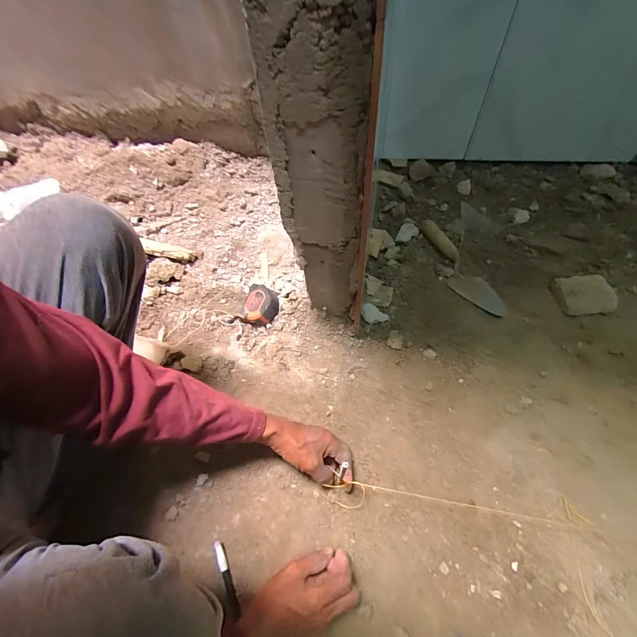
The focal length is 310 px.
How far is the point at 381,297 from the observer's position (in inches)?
28.52

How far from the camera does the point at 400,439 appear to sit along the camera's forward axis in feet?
1.848

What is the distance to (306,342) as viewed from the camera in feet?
2.140

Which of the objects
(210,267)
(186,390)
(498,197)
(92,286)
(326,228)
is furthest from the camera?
(498,197)

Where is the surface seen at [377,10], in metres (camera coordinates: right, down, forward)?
(0.048, -0.249, 0.248)

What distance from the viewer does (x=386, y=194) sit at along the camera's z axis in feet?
3.245

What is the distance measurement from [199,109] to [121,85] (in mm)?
259

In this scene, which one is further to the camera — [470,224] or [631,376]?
[470,224]

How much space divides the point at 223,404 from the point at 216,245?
0.619 meters

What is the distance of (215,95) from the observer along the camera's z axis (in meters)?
1.028

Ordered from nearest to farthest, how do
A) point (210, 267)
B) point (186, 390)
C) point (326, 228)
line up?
point (186, 390) < point (326, 228) < point (210, 267)

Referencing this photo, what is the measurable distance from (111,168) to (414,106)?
1050 millimetres

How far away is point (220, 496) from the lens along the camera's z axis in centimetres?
49.8

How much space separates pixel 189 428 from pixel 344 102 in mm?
409

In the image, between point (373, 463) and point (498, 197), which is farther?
point (498, 197)

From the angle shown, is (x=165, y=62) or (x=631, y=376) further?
(x=165, y=62)

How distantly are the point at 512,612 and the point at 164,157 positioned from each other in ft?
4.672

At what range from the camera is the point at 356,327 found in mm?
669

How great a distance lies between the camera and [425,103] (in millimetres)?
1015

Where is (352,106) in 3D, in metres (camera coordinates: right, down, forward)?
(0.035, -0.218, 0.316)

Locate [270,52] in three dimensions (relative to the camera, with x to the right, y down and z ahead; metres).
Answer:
(-0.046, -0.257, 0.297)

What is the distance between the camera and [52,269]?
31.9cm

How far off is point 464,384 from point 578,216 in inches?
25.70
